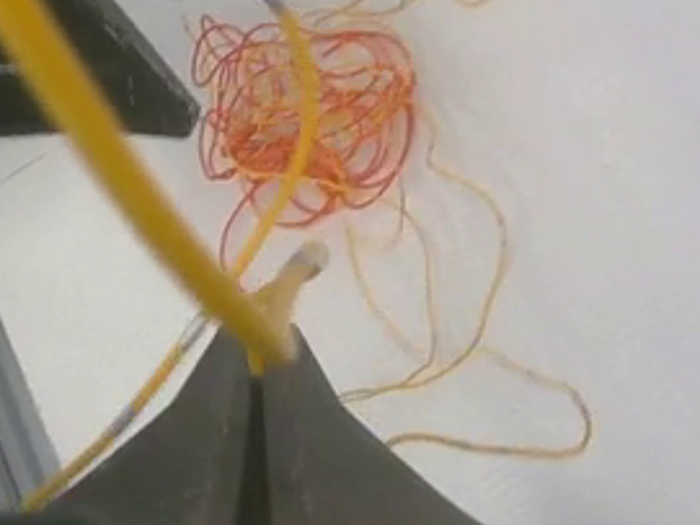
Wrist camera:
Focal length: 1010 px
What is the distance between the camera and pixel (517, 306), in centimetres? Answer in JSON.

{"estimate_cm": 47.8}

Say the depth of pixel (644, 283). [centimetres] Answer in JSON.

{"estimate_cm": 46.9}

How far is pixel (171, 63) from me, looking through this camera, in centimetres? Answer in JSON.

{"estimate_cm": 54.7}

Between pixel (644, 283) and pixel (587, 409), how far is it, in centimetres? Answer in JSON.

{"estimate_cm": 6.3}

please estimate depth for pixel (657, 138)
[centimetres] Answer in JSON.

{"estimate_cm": 48.2}

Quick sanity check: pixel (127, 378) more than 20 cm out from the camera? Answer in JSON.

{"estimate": true}

